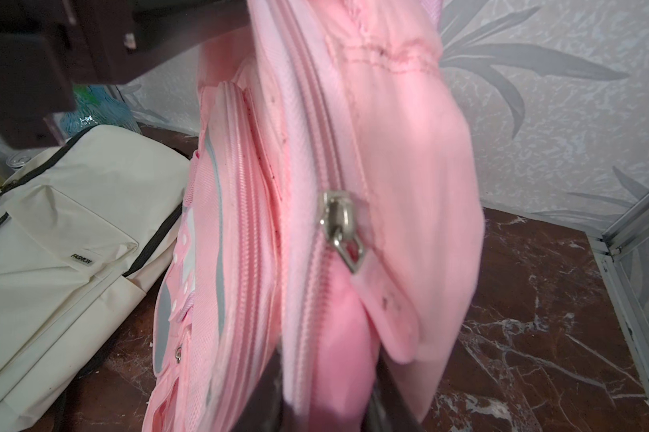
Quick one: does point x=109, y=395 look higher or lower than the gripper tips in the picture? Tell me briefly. In the picture, point x=109, y=395 appears lower than the gripper tips.
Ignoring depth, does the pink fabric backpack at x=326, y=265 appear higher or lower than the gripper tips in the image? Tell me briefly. In the image, the pink fabric backpack at x=326, y=265 appears higher than the gripper tips.
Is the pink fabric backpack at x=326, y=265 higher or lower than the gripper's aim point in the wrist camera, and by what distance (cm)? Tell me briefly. 4cm up in the tool frame.
